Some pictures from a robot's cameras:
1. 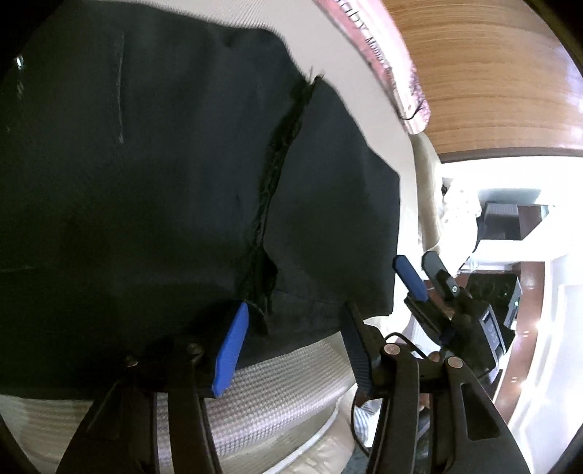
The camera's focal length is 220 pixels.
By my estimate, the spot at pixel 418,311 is 22.0 centimeters from the camera.
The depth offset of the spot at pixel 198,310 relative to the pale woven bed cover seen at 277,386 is -3.4 centimeters.
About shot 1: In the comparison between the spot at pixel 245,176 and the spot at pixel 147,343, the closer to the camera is the spot at pixel 147,343.
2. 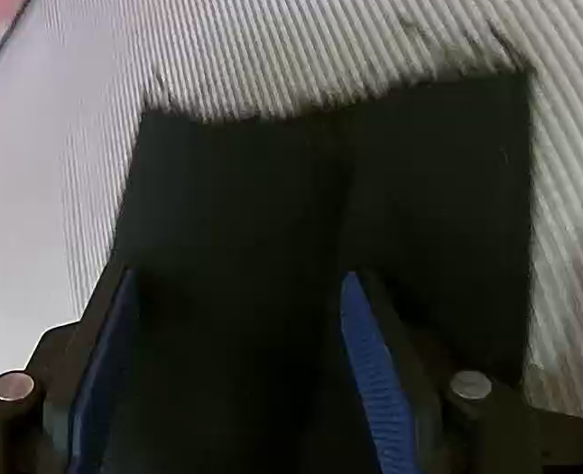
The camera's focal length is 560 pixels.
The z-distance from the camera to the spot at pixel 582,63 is 10.0 centimeters.
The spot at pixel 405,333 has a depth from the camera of 9.7 centimeters.
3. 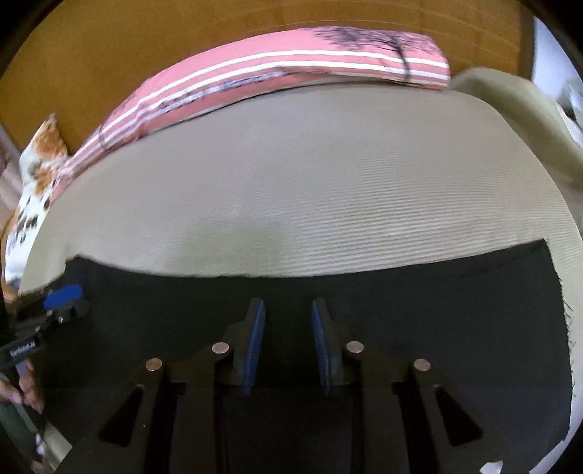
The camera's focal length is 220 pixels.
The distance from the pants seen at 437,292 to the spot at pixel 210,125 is 33.8 centimeters.
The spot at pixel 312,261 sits 15.5 centimeters from the camera.
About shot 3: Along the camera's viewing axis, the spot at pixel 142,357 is 13.4 centimeters out.
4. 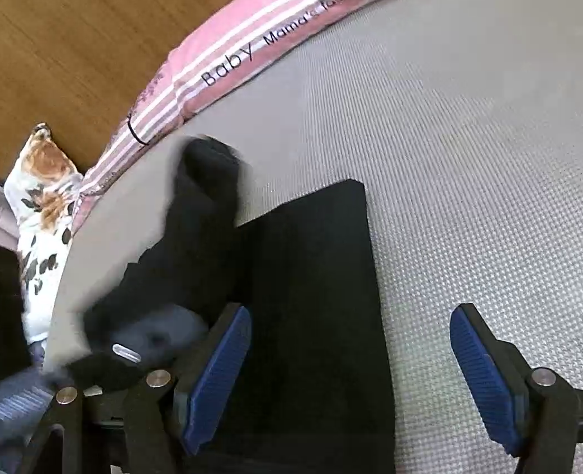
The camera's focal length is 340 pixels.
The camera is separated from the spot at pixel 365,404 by 16.5 centimeters.
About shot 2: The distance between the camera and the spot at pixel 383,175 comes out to 13.0 centimeters.
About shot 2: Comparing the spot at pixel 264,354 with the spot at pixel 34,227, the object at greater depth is the spot at pixel 34,227.
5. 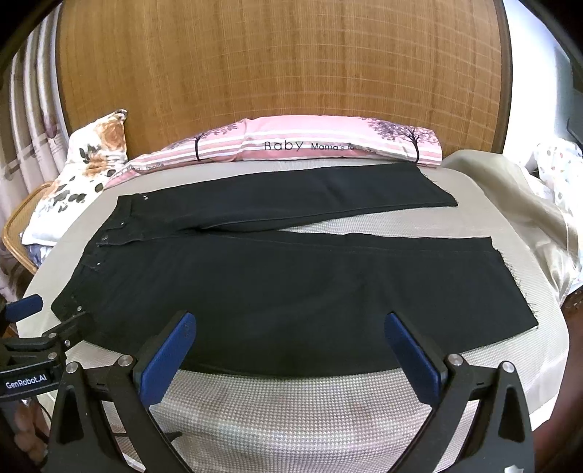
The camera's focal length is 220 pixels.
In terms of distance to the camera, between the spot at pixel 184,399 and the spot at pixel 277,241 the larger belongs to the spot at pixel 277,241.
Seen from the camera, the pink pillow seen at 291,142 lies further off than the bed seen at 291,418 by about 34.8 centimeters.
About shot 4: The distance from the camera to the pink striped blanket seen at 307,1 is 35.8 centimeters.
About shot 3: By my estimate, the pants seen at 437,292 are 12.4 centimeters from the camera.
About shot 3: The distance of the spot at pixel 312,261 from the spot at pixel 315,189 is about 6.6 centimeters.
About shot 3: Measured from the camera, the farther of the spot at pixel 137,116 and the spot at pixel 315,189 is the spot at pixel 137,116.
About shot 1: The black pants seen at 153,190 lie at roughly 8.6 centimeters from the camera.
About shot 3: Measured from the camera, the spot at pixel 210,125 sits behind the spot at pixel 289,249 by 11.9 centimeters.
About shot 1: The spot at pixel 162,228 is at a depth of 9.0 centimeters.
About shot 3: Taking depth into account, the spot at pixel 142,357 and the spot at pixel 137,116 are 38.5 centimeters apart.
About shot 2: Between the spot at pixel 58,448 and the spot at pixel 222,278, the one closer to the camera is the spot at pixel 58,448.
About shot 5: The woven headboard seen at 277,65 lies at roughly 50.4 centimeters from the camera.
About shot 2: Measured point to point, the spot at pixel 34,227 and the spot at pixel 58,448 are 19.6 centimeters apart.
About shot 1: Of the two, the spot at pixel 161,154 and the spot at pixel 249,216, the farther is the spot at pixel 249,216.
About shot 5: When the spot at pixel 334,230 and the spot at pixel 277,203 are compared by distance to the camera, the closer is the spot at pixel 334,230.
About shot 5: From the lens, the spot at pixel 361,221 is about 34.4 centimeters away.
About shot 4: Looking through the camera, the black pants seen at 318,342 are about 19.9 centimeters away.
